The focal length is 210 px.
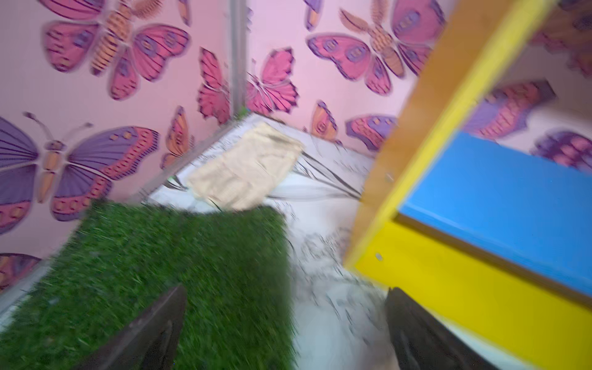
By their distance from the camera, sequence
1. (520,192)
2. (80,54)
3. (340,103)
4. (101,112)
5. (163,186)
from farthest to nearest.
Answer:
(340,103)
(163,186)
(101,112)
(80,54)
(520,192)

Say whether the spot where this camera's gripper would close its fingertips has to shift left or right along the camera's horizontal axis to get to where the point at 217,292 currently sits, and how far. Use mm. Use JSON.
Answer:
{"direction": "left", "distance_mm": 73}

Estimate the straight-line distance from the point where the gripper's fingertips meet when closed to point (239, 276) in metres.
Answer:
0.164

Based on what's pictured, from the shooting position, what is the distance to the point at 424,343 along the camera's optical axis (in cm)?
6.9

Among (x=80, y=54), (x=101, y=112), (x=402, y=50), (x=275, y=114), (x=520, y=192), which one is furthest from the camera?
(x=275, y=114)

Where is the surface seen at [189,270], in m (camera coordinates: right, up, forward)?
(-0.113, -0.099, 0.246)

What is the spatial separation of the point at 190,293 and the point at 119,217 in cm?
14.9

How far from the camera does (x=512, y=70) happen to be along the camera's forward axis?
34.4 cm

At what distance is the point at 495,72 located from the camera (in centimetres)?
12.2

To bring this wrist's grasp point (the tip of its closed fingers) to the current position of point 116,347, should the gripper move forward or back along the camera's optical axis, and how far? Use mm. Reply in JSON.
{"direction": "back", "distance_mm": 33}

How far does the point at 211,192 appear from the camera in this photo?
33.6 cm

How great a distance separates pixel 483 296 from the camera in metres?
0.282

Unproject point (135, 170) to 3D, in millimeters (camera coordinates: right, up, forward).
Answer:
(-272, 17, 379)

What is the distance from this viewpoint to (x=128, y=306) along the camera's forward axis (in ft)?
0.699

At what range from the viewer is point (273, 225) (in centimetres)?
28.6

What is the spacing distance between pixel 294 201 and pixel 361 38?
12.85 inches

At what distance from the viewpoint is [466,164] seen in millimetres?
256

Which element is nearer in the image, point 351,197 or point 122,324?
point 122,324

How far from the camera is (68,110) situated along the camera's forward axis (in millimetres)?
261

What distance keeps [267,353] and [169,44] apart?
0.442 metres

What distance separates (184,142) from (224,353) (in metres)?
0.400

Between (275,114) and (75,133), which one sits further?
(275,114)

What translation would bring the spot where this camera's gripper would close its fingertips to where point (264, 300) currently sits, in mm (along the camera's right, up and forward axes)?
(-21, -70, 130)

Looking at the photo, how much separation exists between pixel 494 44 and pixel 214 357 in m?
0.300

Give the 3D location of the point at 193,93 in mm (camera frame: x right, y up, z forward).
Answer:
(-194, 175, 443)

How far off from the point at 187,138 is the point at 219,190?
20.4 centimetres
